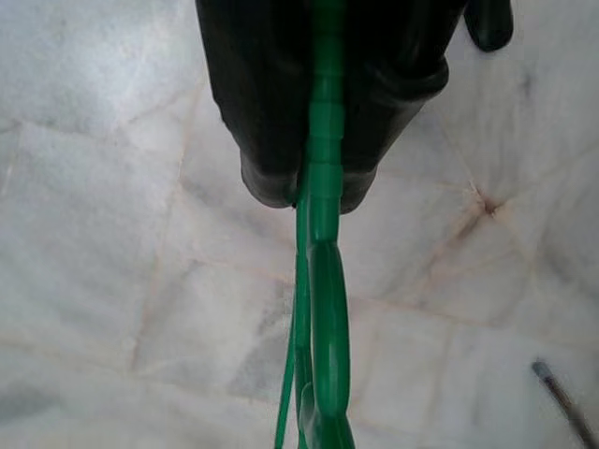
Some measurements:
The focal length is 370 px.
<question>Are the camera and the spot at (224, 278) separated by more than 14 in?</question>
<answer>Yes</answer>
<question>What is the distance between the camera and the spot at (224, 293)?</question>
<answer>25.3 in</answer>
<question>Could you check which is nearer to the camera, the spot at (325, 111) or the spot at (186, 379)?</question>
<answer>The spot at (325, 111)</answer>
